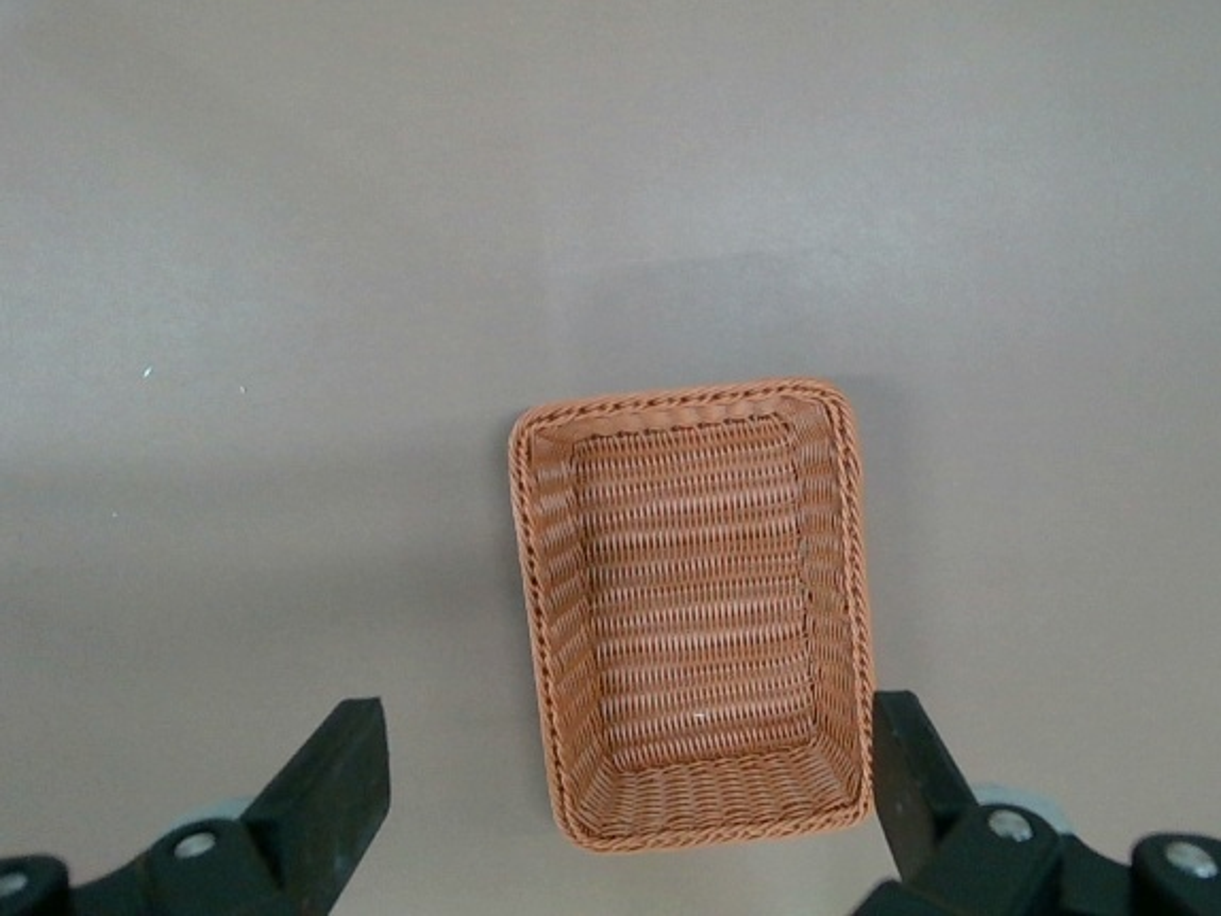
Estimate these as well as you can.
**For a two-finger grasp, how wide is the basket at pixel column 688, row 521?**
23.7 centimetres

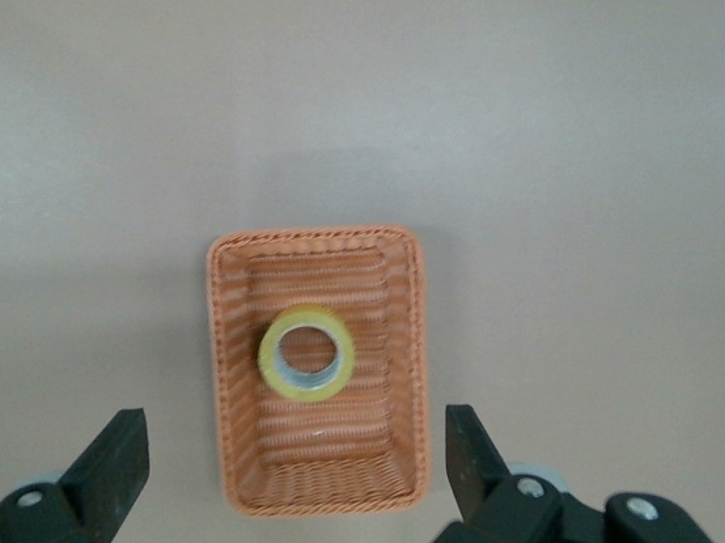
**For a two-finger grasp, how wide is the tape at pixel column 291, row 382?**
11.1 centimetres

